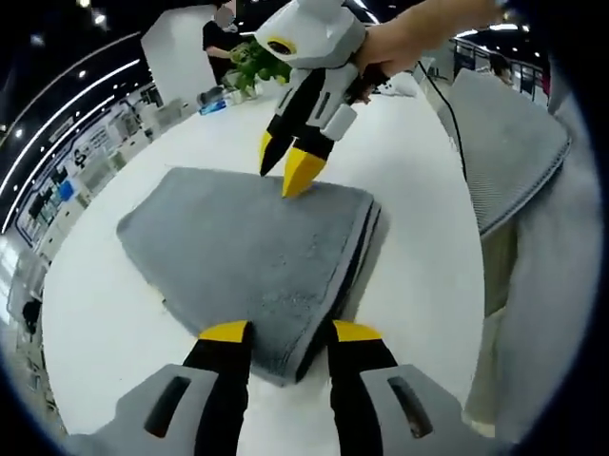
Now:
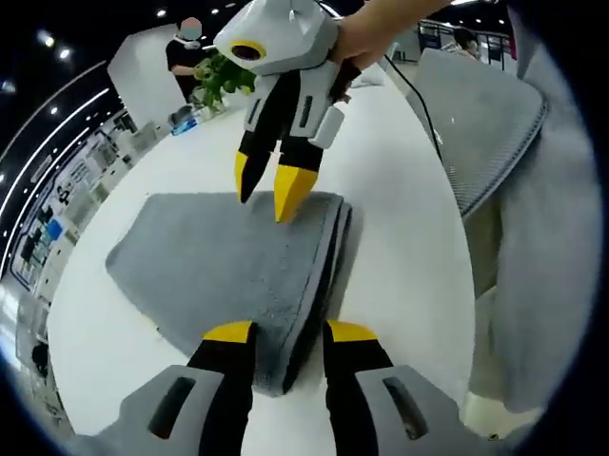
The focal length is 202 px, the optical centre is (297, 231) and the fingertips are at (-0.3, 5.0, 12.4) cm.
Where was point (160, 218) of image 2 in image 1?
[178, 191]
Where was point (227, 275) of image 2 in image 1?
[243, 256]
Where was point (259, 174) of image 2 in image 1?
[280, 154]
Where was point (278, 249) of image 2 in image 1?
[302, 237]
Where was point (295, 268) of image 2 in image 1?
[322, 256]
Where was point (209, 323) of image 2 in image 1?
[219, 303]
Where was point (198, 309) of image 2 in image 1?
[209, 286]
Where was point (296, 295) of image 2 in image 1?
[321, 284]
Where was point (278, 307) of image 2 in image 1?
[301, 293]
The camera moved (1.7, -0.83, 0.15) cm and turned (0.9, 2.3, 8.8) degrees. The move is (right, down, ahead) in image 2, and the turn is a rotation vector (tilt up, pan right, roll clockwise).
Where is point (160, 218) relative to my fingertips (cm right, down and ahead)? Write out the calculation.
Same point in image 1: (178, 191)
Lens distortion: too large to triangulate
Estimated depth ~ 26.7 cm
Right of the camera ~ -21.9 cm
Down from the camera ~ -2.0 cm
Offset = (right, down, depth) - fingertips = (-21.9, -2.0, 26.7) - (-0.3, 5.0, 12.4) = (-21.6, -7.0, 14.3) cm
Would the fingertips close on that exact spot? no
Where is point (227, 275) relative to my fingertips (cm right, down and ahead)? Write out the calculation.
Same point in image 1: (243, 256)
Lens distortion: too large to triangulate
Estimated depth ~ 17.0 cm
Right of the camera ~ -6.2 cm
Down from the camera ~ 3.9 cm
Offset = (right, down, depth) - fingertips = (-6.2, 3.9, 17.0) - (-0.3, 5.0, 12.4) = (-5.9, -1.1, 4.6) cm
Would the fingertips close on that exact spot? no
